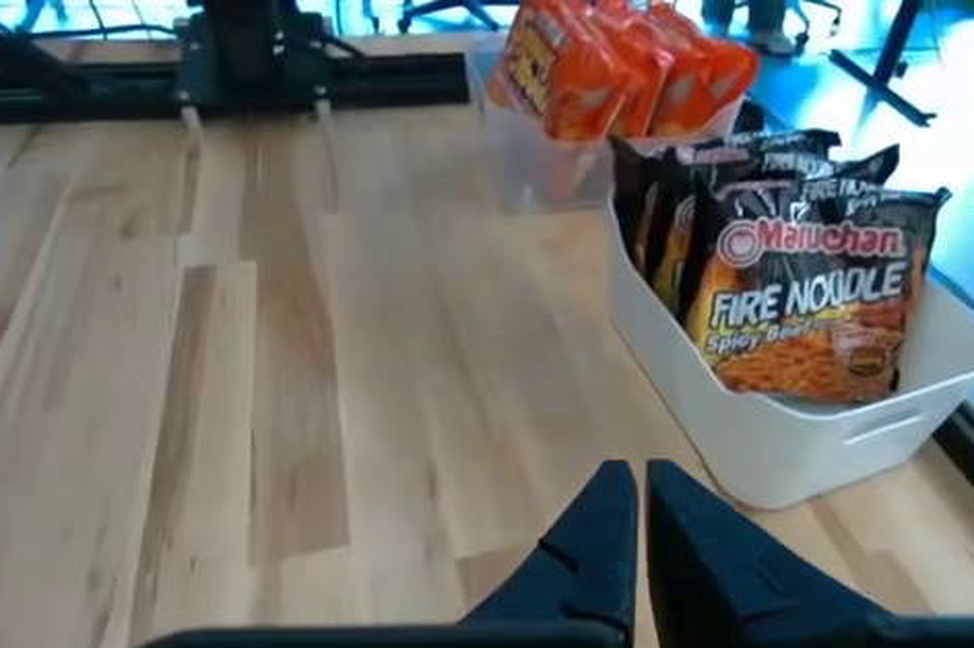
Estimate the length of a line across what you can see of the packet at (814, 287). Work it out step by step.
Actual span ≈ 12.3 cm
Edge pixels: (685, 270), (914, 301)
Span in pixels = √((914 - 685)² + (301 - 270)²) = 231 px
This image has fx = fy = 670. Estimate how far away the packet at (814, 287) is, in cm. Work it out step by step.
Depth = focal length × actual span / span in pixels = 670 × 12.3 / 231 = 35.7 cm
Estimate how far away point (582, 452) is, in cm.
35.5
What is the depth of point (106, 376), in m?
0.361
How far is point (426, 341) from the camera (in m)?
0.403
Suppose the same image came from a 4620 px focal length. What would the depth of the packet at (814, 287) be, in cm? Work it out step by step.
Depth = focal length × actual span / span in pixels = 4620 × 12.3 / 231 = 246.0 cm
